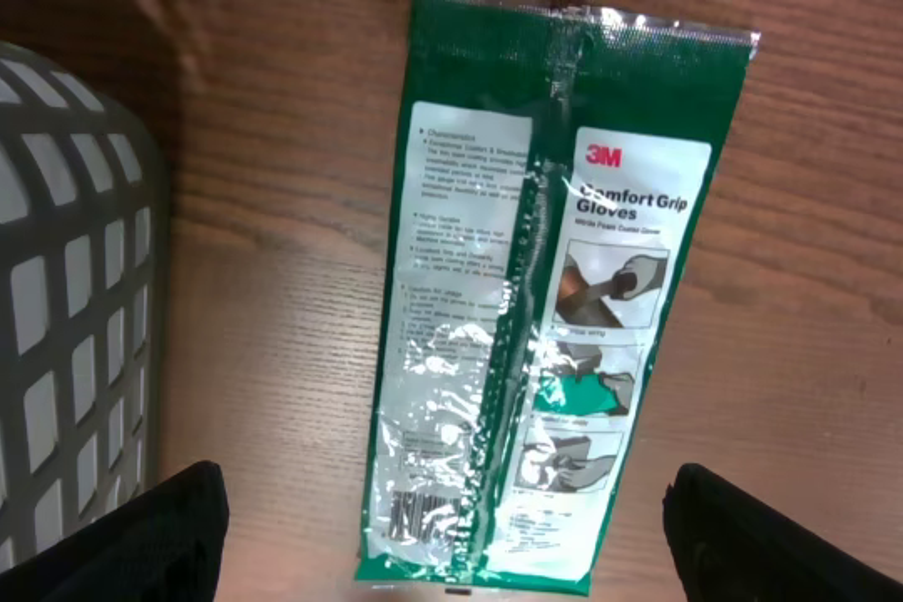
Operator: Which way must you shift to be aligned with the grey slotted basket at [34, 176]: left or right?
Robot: Left
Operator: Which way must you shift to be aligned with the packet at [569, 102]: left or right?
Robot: Right
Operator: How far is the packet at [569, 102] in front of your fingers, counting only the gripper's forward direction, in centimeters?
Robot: Around 16.8 cm
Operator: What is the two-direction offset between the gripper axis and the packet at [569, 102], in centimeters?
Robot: Right: 5.4 cm, then up: 4.7 cm
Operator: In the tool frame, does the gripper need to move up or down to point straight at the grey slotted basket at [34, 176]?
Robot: Up
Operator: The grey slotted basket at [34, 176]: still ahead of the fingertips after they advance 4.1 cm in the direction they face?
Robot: Yes
